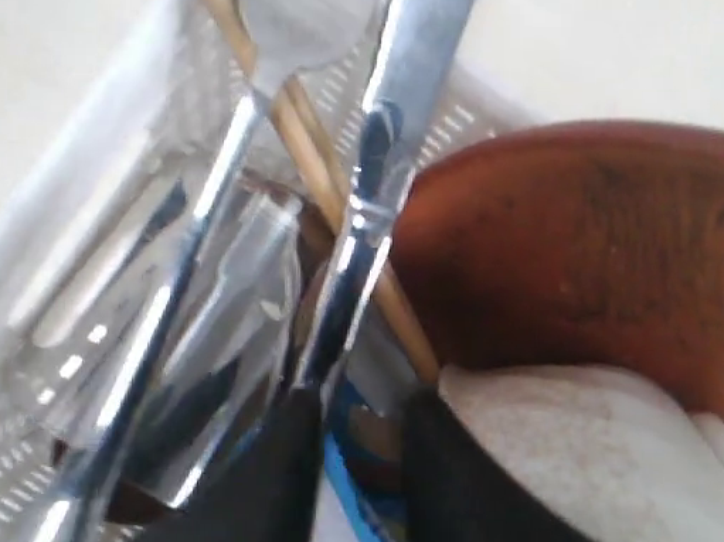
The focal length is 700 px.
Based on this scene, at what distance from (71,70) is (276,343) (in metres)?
0.119

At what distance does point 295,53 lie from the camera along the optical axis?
0.126 metres

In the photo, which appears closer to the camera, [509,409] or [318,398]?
[318,398]

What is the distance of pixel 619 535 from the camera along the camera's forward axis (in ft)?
0.426

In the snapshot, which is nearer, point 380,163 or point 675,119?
point 380,163

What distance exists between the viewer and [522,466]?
14.4 centimetres

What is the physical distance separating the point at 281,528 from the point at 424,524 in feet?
0.079

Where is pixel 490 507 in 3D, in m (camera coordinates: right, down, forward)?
(0.015, 0.027, 0.080)

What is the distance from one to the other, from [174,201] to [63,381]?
0.045 m

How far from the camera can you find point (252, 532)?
7.2cm

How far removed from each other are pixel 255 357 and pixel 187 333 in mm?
15

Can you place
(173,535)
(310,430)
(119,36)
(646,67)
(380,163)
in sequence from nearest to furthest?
1. (173,535)
2. (310,430)
3. (380,163)
4. (119,36)
5. (646,67)

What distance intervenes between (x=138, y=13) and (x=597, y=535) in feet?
0.621

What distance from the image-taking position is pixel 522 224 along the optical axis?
15.8 centimetres

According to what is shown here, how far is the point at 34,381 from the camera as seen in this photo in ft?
0.482

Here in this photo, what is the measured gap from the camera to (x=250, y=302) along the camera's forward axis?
0.490ft

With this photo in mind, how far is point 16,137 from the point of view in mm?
206

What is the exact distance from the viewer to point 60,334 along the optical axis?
0.151 meters

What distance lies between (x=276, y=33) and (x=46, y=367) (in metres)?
0.085

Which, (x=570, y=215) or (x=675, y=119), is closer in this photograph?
(x=570, y=215)

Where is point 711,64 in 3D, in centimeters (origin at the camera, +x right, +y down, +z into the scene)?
(12.7, -7.5, 25.9)

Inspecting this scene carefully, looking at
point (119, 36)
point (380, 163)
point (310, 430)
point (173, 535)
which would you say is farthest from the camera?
point (119, 36)

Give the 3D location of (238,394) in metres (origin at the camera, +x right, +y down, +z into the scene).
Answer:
(-0.027, 0.027, 0.150)
